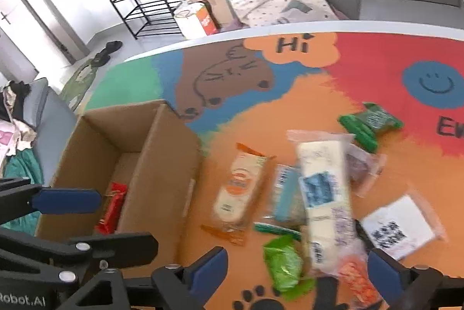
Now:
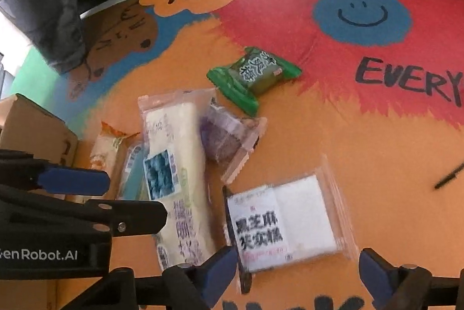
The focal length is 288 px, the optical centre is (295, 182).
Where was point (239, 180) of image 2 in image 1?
[369, 195]
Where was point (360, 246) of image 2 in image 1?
[447, 242]
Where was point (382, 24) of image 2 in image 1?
[450, 92]
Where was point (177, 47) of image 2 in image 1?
[296, 92]
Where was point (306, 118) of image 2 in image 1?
[408, 157]
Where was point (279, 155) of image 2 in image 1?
[392, 181]
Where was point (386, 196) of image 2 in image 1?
[461, 210]
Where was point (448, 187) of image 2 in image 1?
out of view
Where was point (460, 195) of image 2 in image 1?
out of view
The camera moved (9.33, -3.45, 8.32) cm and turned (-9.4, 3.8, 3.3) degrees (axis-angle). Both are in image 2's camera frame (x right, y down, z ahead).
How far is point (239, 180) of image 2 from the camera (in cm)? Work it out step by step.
Same point in image 1: (369, 195)
Lens distortion: small
Corrected for the turn = (369, 195) rotated by (9.4, -3.8, -3.3) degrees = (349, 144)
Shift in x = 349 - 239 = 110 px
Pixels from centre = 349 - 295 = 54 px
Depth = (focal length * move right - pixels from centre * move ahead) / shift = (288 * 9.33 - 54 * 8.32) / 110 = (2687.04 - 449.28) / 110 = 2237.76 / 110 = 20.3 cm
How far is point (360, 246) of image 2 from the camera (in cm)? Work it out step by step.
Same point in image 1: (447, 242)
Lens distortion: too large to triangulate
Depth by eye ~ 18.6 cm
